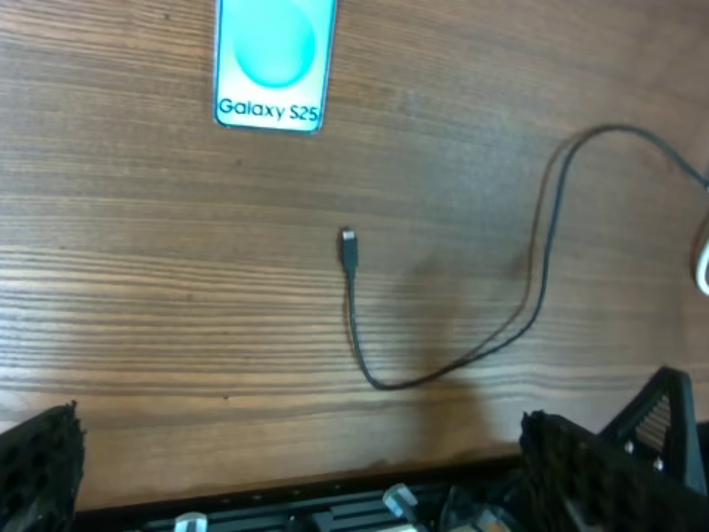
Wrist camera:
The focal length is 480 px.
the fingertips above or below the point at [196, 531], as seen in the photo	Above.
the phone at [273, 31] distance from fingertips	0.258 metres.
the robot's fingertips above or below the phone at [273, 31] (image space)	Below.
